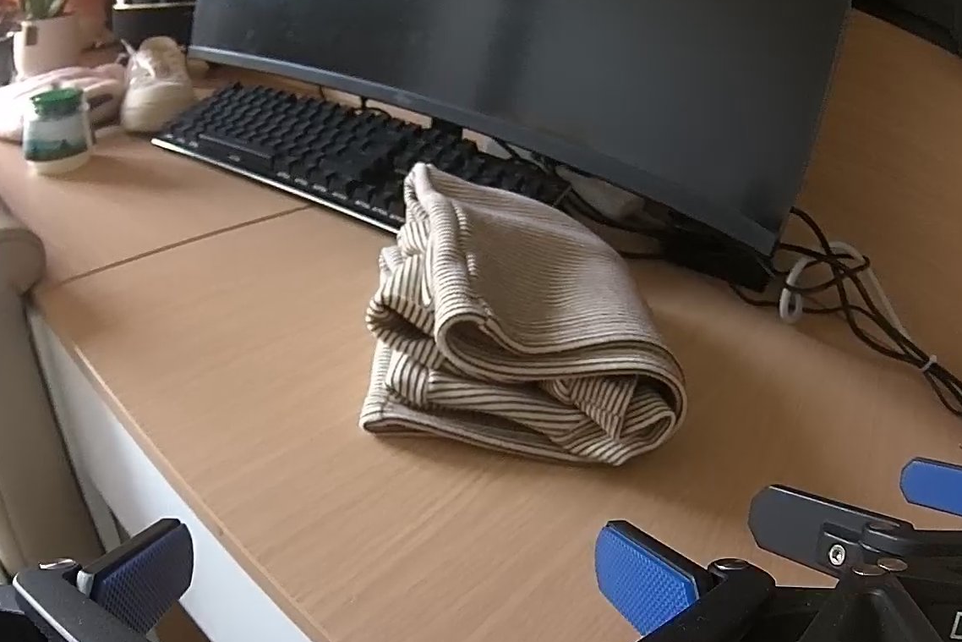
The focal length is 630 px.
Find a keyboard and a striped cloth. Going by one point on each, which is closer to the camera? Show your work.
Keyboard: pixel (345, 159), depth ~ 54.7 cm
Striped cloth: pixel (514, 331), depth ~ 29.4 cm
Comparison: 29.4 < 54.7
Answer: striped cloth
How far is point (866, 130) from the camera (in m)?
0.423
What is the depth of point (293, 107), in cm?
62.3
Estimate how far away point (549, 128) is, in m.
0.463
